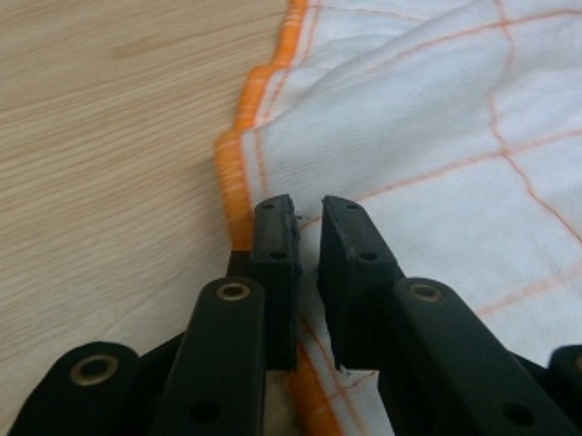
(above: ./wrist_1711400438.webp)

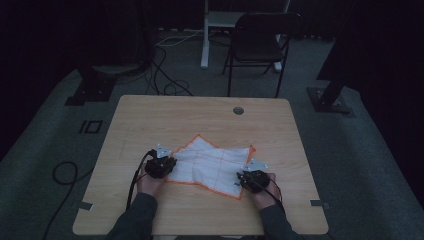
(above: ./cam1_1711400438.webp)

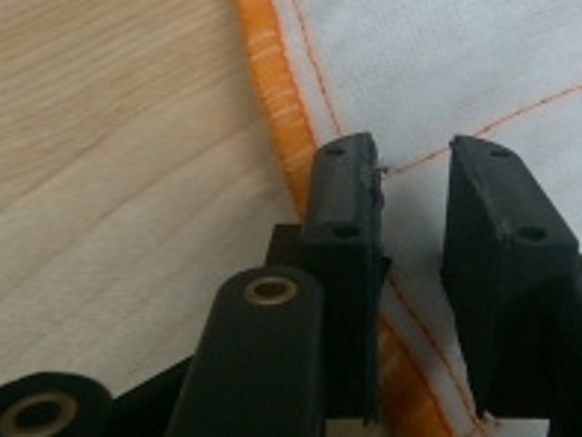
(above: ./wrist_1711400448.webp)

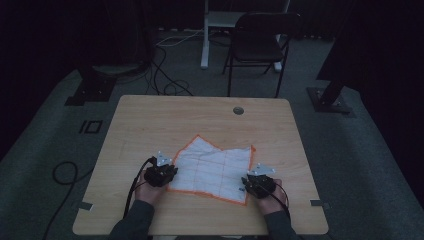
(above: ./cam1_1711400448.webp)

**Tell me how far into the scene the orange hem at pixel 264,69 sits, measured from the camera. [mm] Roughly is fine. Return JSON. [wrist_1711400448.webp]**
{"value_mm": 124}

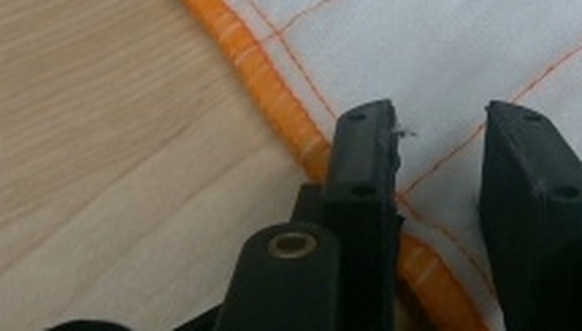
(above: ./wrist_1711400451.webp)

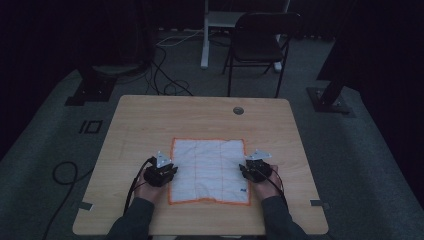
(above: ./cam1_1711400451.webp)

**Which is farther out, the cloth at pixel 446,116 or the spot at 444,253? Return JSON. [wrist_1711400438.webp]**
{"value": "cloth at pixel 446,116"}

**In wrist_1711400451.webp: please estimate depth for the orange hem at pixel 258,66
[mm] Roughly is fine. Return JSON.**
{"value_mm": 128}

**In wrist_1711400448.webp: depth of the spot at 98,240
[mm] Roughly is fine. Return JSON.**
{"value_mm": 116}

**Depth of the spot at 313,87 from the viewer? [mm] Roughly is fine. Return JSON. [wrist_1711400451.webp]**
{"value_mm": 125}

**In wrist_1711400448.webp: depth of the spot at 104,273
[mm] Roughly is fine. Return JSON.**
{"value_mm": 114}

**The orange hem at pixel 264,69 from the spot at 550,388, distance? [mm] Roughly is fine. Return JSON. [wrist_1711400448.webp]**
{"value_mm": 78}

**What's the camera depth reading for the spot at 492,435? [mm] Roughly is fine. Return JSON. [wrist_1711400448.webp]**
{"value_mm": 87}

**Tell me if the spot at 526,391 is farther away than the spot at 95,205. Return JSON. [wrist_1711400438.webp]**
{"value": false}

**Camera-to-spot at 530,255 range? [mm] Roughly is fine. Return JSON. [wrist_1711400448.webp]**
{"value_mm": 71}

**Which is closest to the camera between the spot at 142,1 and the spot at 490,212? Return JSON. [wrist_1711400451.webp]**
{"value": "spot at 490,212"}

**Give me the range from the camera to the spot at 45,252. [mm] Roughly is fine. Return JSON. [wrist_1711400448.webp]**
{"value_mm": 116}

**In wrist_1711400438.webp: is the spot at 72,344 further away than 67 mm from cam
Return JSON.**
{"value": true}

